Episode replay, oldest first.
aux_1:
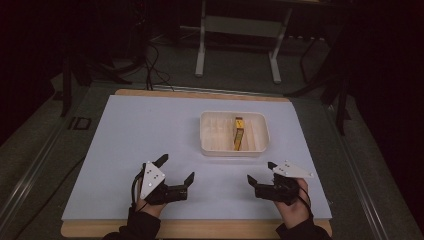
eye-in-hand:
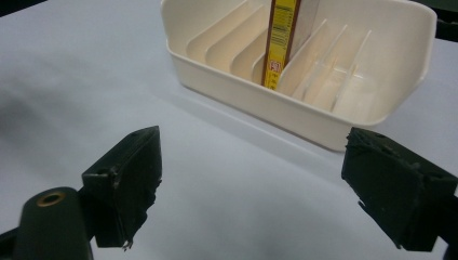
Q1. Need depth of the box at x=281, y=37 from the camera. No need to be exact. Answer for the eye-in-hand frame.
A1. around 20 centimetres

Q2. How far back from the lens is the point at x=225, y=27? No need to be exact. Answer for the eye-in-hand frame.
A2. around 27 centimetres

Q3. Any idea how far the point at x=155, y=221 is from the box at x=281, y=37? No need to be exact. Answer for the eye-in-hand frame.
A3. around 18 centimetres

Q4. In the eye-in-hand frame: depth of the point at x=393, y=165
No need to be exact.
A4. around 7 centimetres

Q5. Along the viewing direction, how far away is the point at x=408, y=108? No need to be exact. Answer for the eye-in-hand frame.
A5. around 26 centimetres

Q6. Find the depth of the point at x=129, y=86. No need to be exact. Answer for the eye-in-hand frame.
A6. around 29 centimetres

